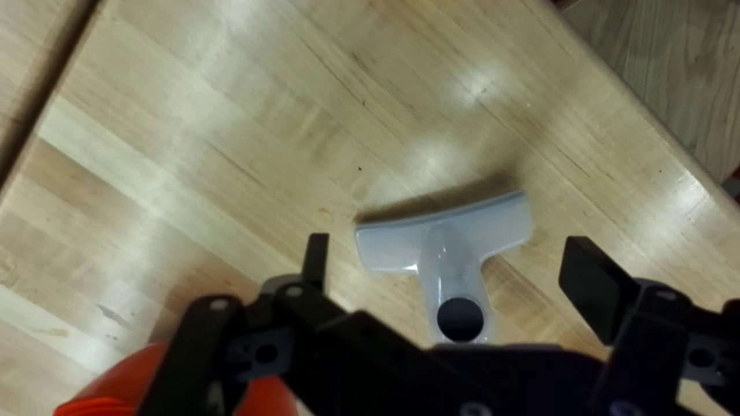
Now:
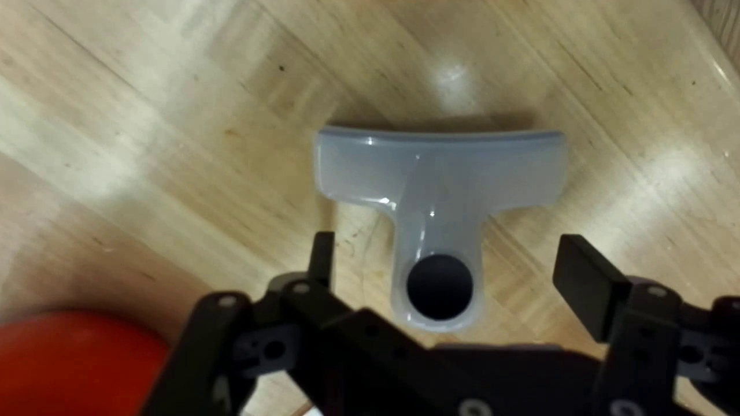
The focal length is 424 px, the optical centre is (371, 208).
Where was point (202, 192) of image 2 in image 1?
[301, 249]
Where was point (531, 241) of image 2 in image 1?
[540, 281]
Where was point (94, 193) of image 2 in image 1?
[228, 250]
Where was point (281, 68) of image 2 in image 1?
[359, 169]
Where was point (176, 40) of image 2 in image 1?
[289, 153]
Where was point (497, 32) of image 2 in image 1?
[511, 141]
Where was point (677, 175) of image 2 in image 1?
[654, 235]
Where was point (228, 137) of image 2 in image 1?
[321, 213]
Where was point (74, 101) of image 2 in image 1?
[220, 192]
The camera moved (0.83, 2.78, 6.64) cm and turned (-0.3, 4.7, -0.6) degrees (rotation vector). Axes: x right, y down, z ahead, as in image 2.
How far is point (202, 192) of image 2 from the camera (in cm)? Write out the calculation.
In image 1: (301, 249)
Lens distortion: small
With the camera's turn undone = (301, 249) rotated by (0.3, -4.7, 0.6) degrees = (264, 247)
Shift in x = 264 - 202 = 62 px
Pixels from centre = 264 - 371 = -107 px
Depth = (focal length · move right - pixels from centre · move ahead) / shift = (424 · 0.83 - (-107) · 6.64) / 62 = (351.92 - (-710.48)) / 62 = 1062.4 / 62 = 17.1 cm
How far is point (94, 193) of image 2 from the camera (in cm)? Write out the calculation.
In image 1: (228, 250)
Lens distortion: small
With the camera's turn undone = (228, 250) rotated by (0.3, -4.7, 0.6) degrees = (188, 247)
Shift in x = 188 - 94 = 94 px
Pixels from centre = 188 - 371 = -183 px
Depth = (focal length · move right - pixels from centre · move ahead) / shift = (424 · 0.83 - (-183) · 6.64) / 94 = (351.92 - (-1215.12)) / 94 = 1567.04 / 94 = 16.7 cm
